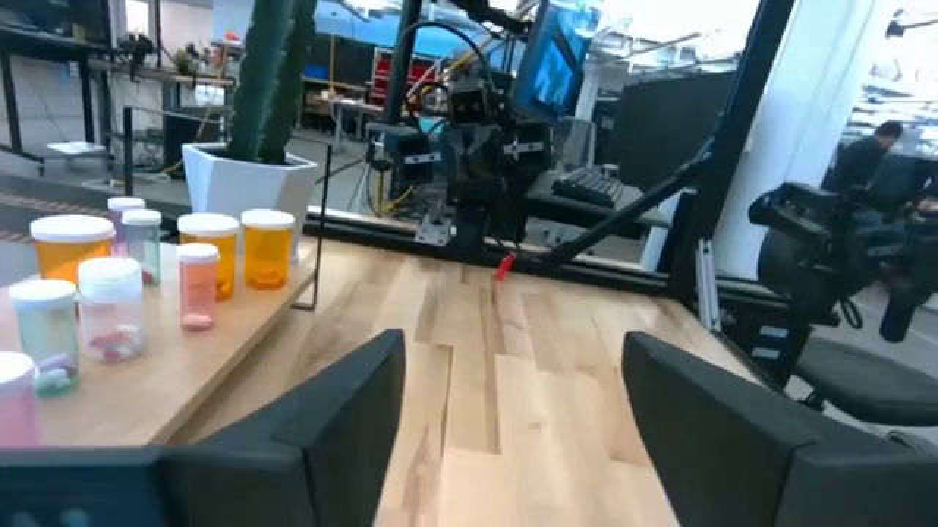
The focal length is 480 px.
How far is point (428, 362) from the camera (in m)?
0.534
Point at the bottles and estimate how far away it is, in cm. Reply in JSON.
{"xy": [132, 271], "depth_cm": 34.1}
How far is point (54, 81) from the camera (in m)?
3.709
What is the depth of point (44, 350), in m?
0.279
